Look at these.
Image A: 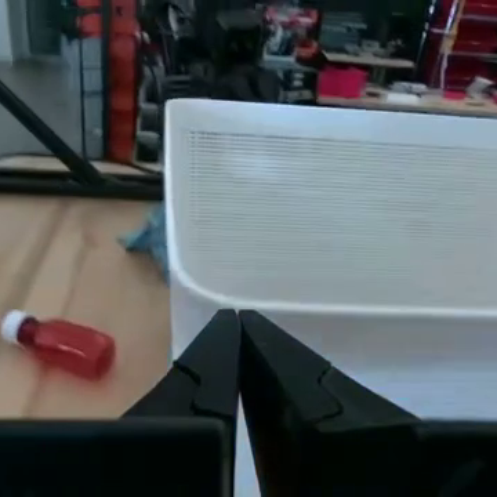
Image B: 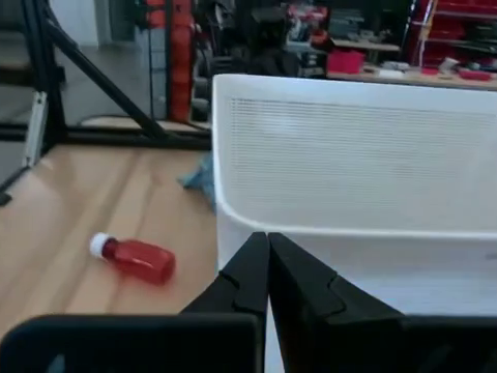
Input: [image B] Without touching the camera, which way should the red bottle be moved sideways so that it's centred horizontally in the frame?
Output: right
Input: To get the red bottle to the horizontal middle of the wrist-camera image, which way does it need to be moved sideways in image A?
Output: right
